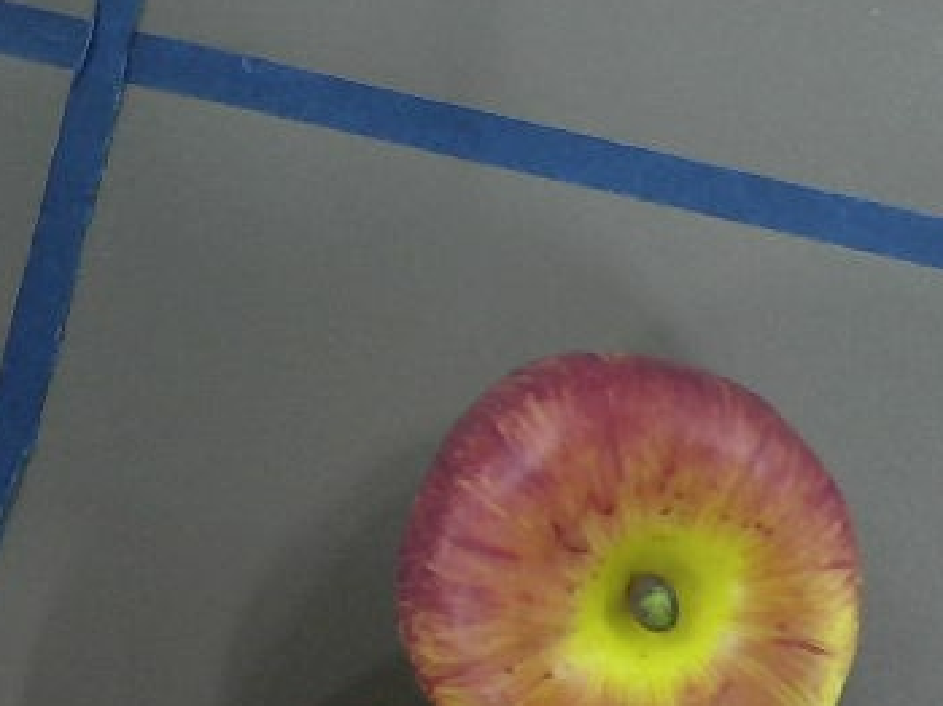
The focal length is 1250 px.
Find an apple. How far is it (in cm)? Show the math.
Location: (631, 588)
Opposite edges: (400, 584), (858, 584)
Span in the image = 858 - 400 = 458 px
True span ~ 6.6 cm
Distance from the camera = focal length * true span / span in the image = 1250 * 6.6 / 458 = 18.0 cm
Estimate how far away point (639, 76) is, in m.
0.24
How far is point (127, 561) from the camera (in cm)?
23.0
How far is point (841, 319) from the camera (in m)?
0.24
